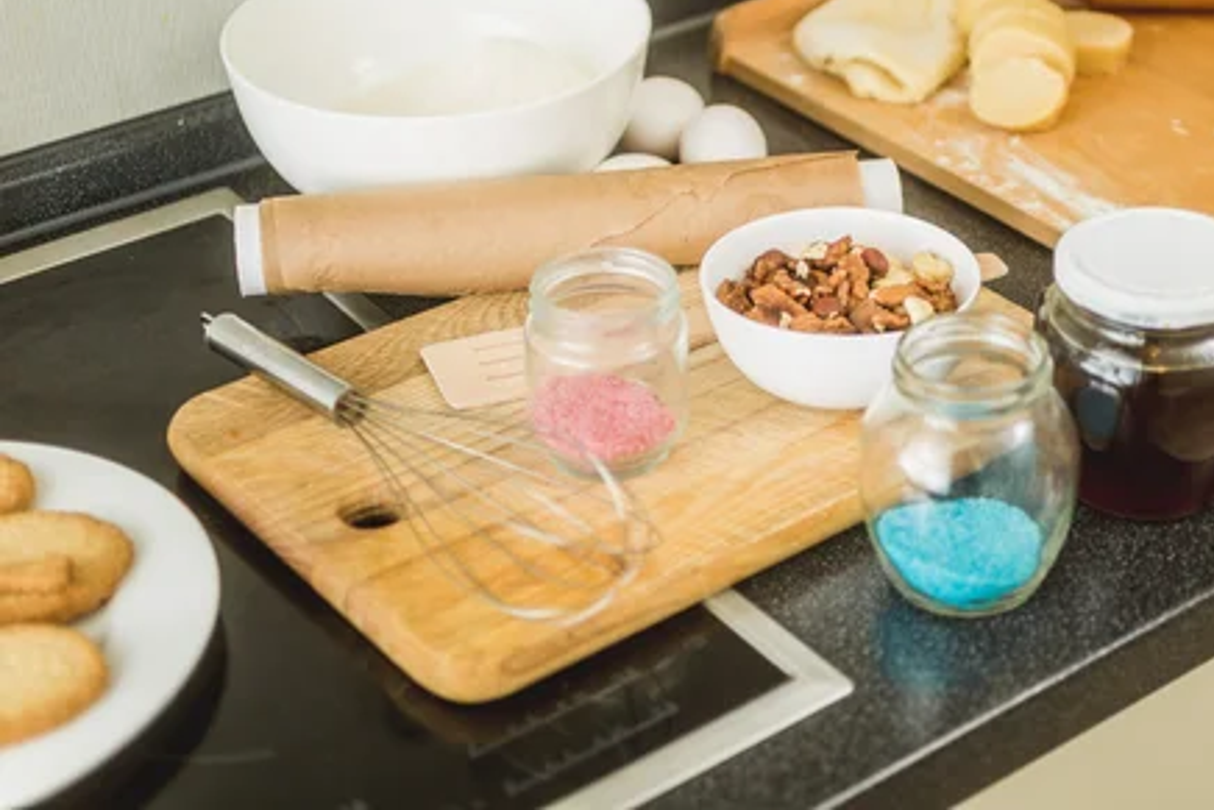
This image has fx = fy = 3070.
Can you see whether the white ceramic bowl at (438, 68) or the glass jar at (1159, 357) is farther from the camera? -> white ceramic bowl
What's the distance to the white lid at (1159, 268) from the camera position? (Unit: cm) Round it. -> 132
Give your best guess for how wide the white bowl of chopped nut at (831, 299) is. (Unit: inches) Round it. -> 5
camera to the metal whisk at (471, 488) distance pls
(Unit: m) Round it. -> 1.33
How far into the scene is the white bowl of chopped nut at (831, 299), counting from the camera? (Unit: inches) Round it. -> 54
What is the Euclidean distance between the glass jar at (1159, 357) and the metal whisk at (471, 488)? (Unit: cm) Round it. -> 30
